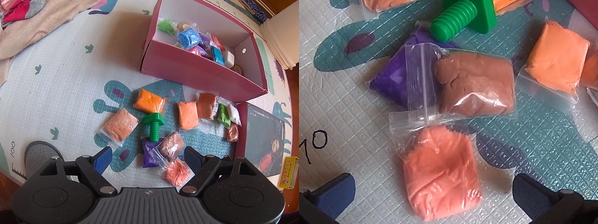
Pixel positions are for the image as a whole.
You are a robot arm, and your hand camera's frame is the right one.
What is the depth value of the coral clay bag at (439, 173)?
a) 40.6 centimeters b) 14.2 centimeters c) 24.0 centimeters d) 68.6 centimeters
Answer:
b) 14.2 centimeters
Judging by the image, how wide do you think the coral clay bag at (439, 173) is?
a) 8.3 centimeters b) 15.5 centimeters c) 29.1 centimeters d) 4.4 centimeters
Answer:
d) 4.4 centimeters
